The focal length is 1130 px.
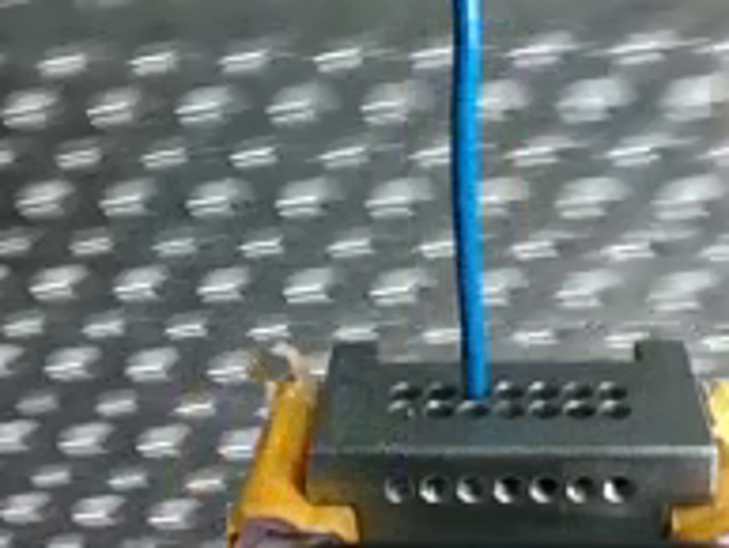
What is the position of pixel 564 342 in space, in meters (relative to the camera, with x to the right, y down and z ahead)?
(0.043, 0.015, 0.239)

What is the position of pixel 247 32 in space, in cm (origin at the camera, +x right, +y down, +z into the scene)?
(-2.3, -4.9, 23.3)

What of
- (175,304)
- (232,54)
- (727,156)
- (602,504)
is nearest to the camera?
(602,504)

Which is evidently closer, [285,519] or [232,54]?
[285,519]

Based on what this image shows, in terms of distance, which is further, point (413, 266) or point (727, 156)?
point (413, 266)

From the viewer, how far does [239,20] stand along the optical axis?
0.762ft

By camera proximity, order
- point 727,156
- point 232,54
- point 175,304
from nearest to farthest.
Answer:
point 727,156, point 232,54, point 175,304

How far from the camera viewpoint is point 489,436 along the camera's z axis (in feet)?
0.367

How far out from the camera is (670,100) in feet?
0.702

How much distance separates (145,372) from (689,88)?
0.455 ft

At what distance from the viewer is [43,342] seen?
27.5 centimetres

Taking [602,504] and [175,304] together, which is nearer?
[602,504]

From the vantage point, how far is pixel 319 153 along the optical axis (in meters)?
0.238

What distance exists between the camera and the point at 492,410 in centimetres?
11.6

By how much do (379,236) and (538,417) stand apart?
130 millimetres

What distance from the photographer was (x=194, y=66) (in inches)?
9.40

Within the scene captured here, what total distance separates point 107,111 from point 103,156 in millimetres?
10

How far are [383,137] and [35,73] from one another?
0.249 feet

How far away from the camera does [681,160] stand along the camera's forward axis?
0.218 metres

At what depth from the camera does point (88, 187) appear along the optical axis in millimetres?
256

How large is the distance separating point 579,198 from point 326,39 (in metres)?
0.060

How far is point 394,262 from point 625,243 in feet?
0.162

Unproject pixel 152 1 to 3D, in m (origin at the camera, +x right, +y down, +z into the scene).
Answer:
(-0.042, -0.055, 0.236)
